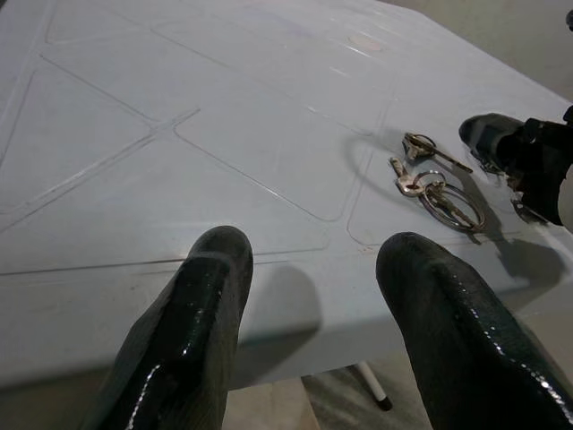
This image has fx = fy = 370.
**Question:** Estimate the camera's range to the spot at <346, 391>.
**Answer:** About 853 millimeters.

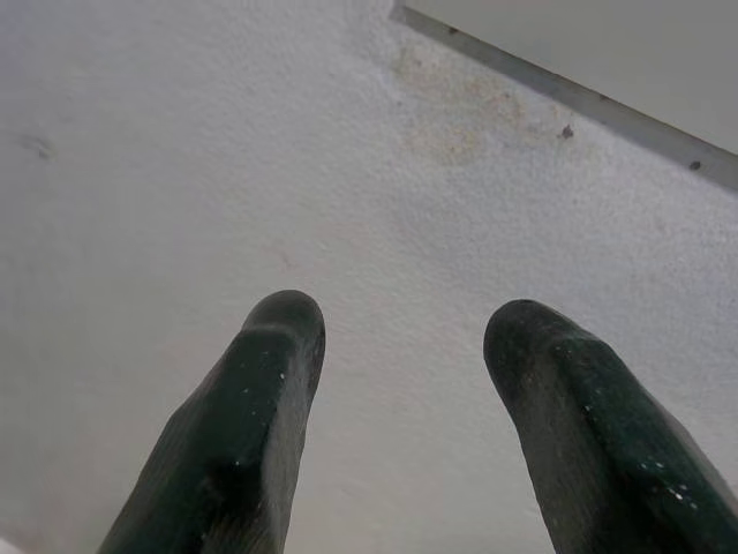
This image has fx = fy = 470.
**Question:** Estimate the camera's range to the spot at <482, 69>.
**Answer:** About 194 millimeters.

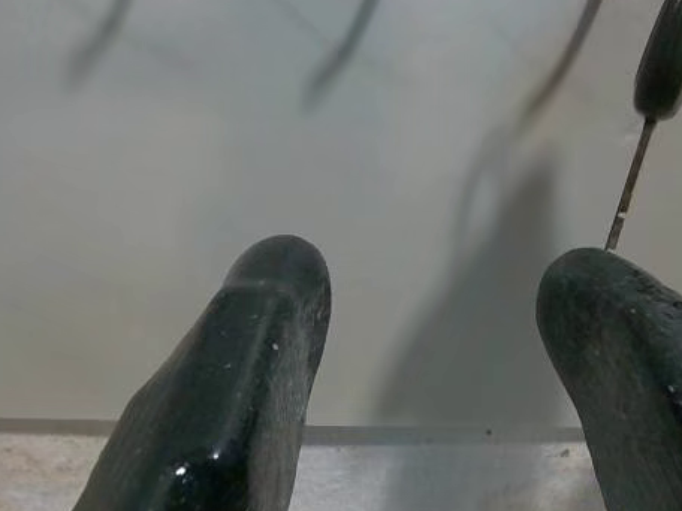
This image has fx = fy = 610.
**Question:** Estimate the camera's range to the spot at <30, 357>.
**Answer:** About 192 millimeters.

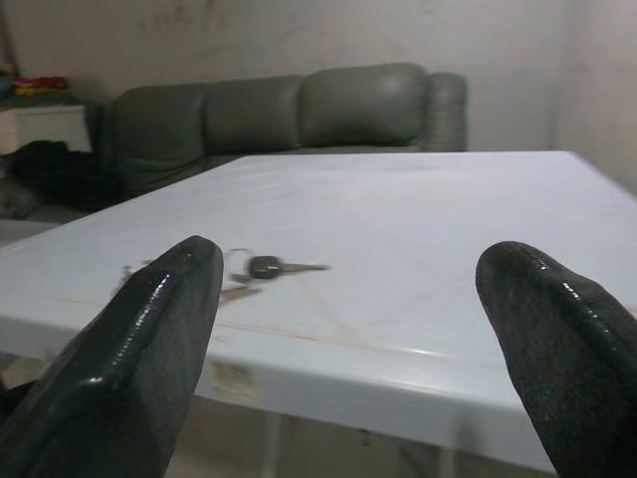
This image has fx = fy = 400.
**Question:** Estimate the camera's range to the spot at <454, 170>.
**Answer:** About 747 millimeters.

